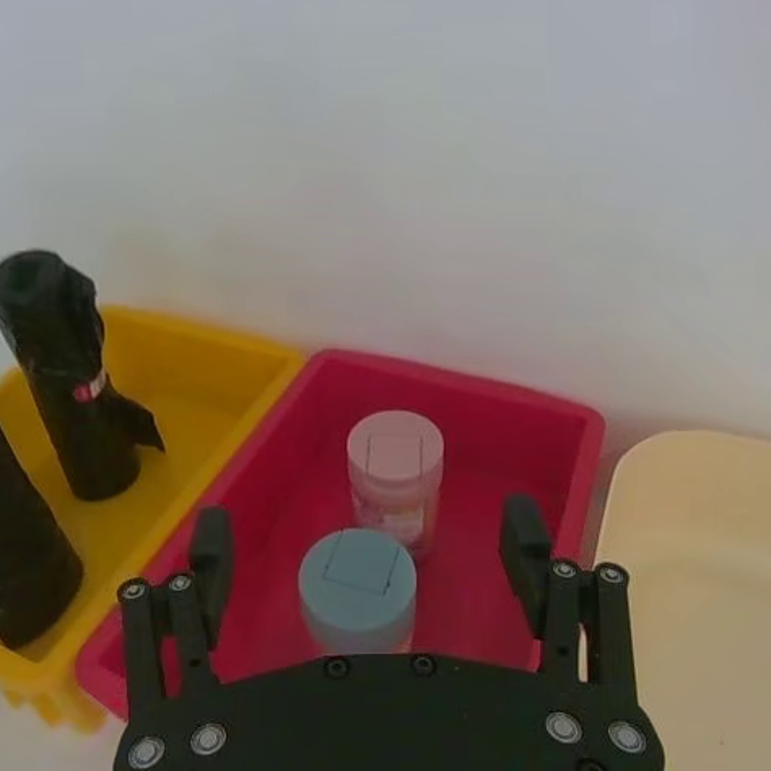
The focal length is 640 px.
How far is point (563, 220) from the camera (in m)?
0.318
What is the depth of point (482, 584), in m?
0.355
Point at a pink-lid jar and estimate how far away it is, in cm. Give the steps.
Pixel: (394, 446)
Edge pixels: (352, 484), (439, 484)
Size in the image = 439 - 352 = 87 px
True size ≈ 4.4 cm
Distance from the camera = focal length * true size / size in the image = 640 * 4.4 / 87 = 32.4 cm
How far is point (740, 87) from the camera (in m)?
0.253
